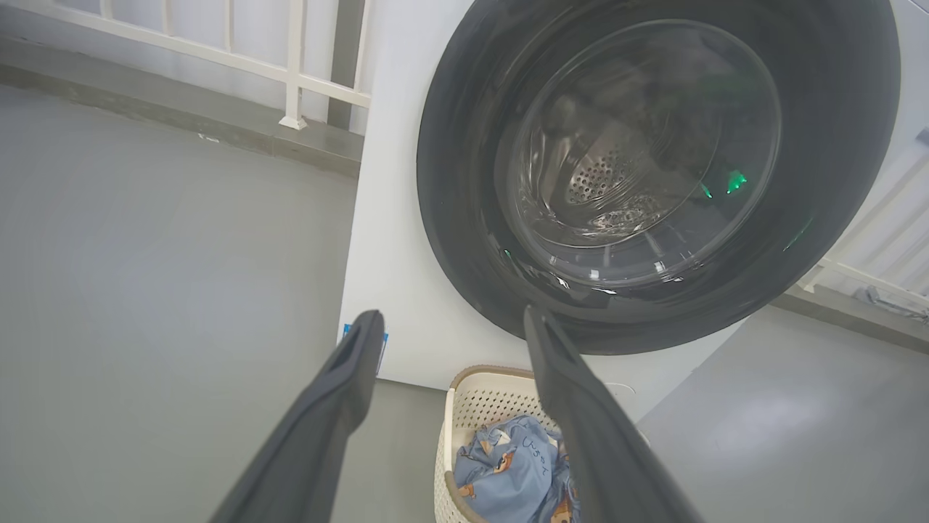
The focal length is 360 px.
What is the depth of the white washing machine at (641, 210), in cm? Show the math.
Real size ≈ 53.6 cm
Edges: (355, 210), (855, 210)
Apparent size = 855 − 355 = 500 px
Depth = focal length × real size / apparent size = 360 × 53.6 / 500 = 38.6 cm
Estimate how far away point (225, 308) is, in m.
0.624
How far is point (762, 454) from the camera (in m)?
0.739
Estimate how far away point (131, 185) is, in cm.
80.5
